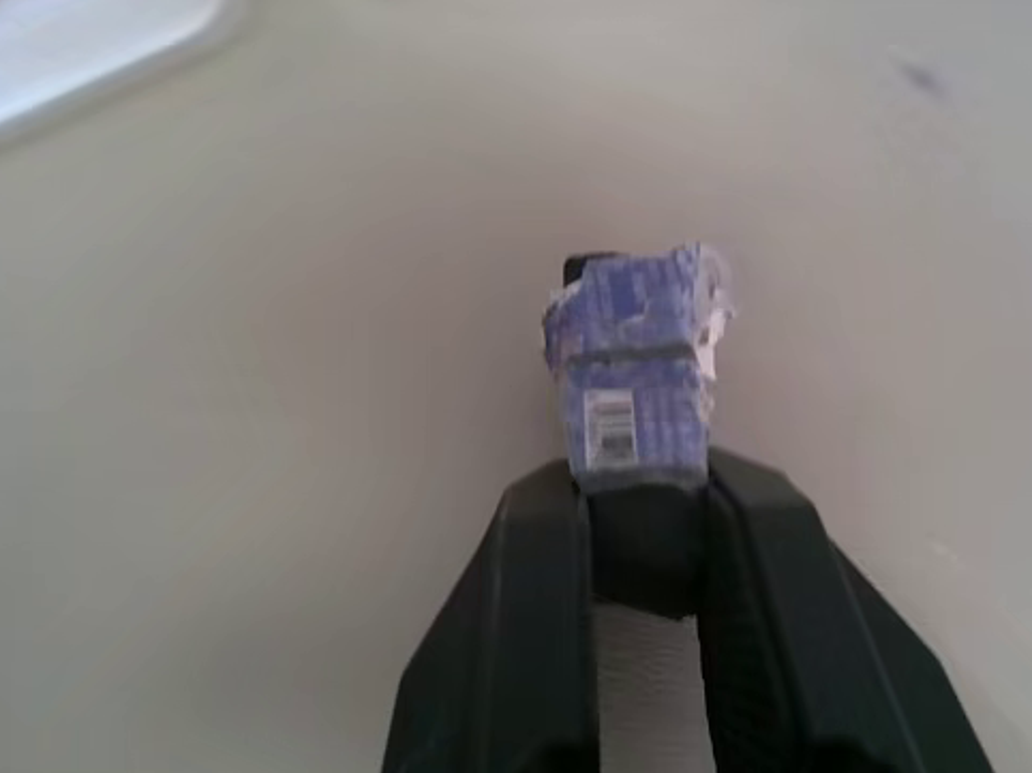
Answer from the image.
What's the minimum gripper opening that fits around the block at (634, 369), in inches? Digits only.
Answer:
0.7
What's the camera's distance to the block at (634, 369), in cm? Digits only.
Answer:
9.1
